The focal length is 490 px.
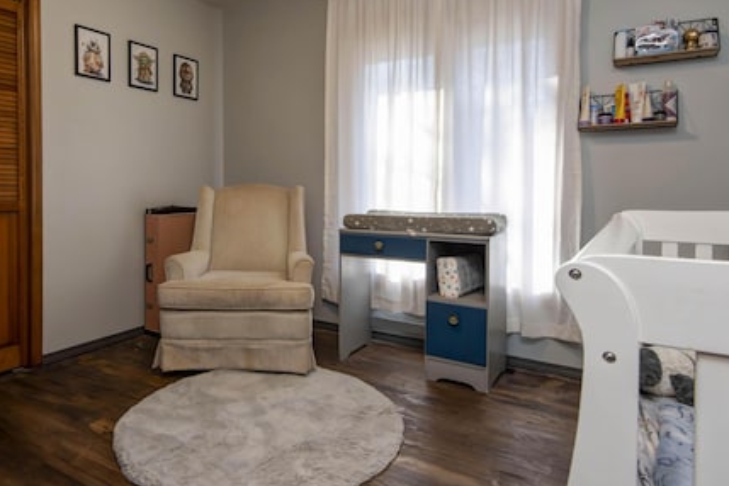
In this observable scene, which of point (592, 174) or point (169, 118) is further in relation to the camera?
point (169, 118)

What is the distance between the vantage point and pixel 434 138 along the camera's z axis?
2.96 meters

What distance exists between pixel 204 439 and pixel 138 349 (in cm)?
127

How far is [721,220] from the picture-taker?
1.62 metres

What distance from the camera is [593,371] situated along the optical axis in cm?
63

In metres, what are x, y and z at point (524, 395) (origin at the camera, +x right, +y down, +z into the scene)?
(0.75, 0.72, 2.60)

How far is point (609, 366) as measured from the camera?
625mm

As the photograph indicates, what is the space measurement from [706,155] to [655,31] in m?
0.62

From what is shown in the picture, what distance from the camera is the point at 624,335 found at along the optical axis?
0.62 meters

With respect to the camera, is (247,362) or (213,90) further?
(213,90)

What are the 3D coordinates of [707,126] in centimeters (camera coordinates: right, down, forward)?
(156, -55, 246)

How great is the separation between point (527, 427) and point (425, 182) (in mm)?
1395

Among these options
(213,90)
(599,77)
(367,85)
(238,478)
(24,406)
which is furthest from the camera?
(213,90)

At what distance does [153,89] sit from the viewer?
3.12m

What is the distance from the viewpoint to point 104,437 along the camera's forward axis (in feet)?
6.27

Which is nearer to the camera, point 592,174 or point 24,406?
point 24,406

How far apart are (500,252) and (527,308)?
39 cm

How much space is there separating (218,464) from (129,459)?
0.33 metres

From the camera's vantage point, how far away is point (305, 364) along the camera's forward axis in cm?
258

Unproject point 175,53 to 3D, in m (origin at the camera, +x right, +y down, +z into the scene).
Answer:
(-1.38, -1.38, 3.28)

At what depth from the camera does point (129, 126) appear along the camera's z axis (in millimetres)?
2986

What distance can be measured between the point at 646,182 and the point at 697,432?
2.27m

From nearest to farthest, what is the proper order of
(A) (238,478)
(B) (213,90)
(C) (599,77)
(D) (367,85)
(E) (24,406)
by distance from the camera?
(A) (238,478) → (E) (24,406) → (C) (599,77) → (D) (367,85) → (B) (213,90)
